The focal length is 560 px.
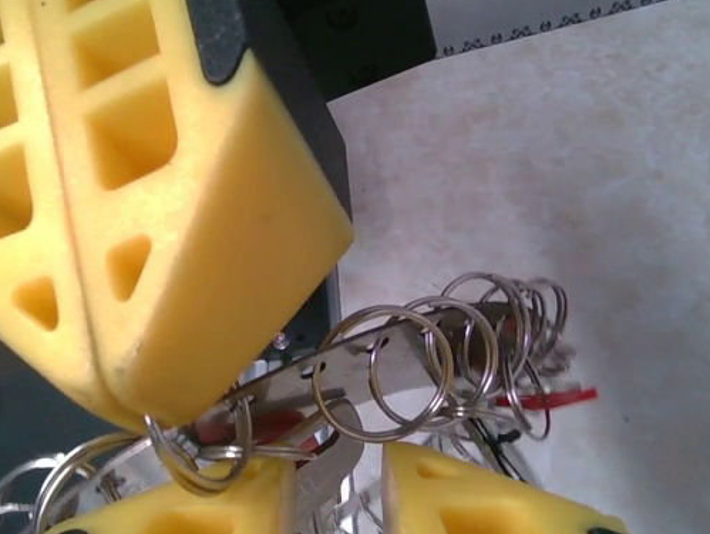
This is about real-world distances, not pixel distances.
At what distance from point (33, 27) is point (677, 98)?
56.5 centimetres

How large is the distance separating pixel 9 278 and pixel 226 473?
0.038m

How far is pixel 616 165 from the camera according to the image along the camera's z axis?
18.73 inches

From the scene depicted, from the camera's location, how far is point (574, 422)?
35.7 cm

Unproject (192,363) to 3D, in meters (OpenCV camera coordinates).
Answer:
(-0.018, 0.011, 0.061)

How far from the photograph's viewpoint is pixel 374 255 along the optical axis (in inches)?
18.80

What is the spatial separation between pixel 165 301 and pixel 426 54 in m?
0.091

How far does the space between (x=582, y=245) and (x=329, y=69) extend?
364 millimetres

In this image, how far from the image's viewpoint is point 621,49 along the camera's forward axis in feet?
1.865

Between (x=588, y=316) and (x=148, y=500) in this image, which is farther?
(x=588, y=316)

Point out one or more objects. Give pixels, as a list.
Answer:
- thin key (309,487)

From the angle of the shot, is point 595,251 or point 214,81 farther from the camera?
point 595,251

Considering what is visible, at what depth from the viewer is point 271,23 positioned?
0.071 metres

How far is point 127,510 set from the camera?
6.8 cm

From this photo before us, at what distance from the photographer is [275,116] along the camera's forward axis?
60 millimetres

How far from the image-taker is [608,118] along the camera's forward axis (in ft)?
1.682

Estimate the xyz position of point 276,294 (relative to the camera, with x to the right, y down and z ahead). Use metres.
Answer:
(-0.010, 0.003, 0.070)

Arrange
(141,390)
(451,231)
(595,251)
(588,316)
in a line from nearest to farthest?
(141,390), (588,316), (595,251), (451,231)
